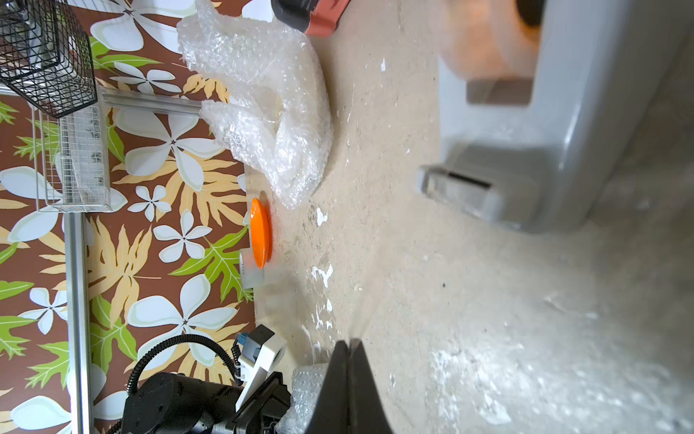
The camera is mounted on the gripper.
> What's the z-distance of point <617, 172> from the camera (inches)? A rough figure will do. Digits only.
3
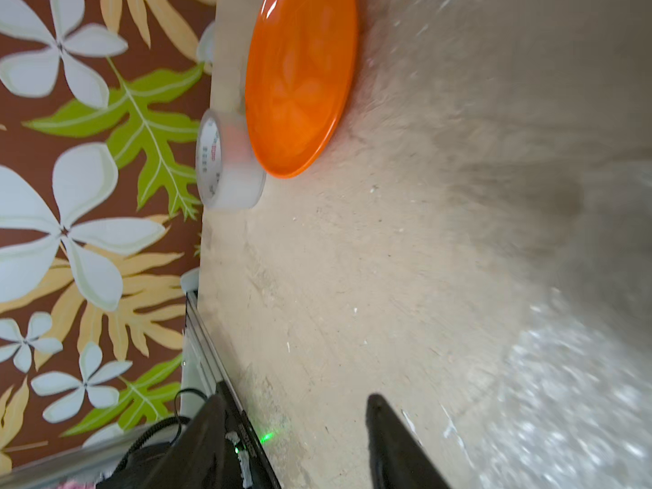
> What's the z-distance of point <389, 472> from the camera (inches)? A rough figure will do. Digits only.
3
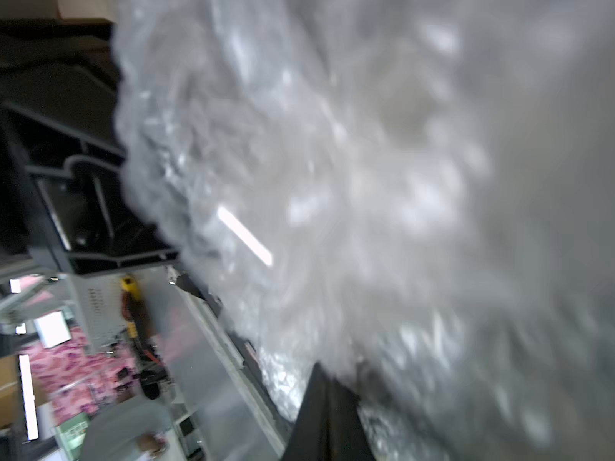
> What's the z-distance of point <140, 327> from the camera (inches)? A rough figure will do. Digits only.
25
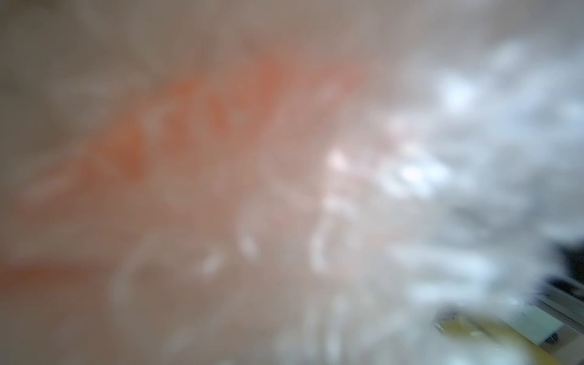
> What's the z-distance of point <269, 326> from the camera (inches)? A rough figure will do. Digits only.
3
